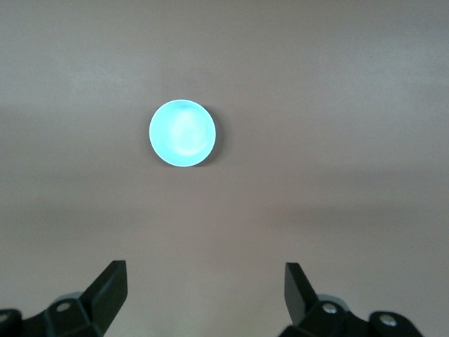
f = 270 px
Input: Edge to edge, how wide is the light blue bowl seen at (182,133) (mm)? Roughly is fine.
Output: 122
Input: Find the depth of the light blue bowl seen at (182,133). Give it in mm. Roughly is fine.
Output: 525
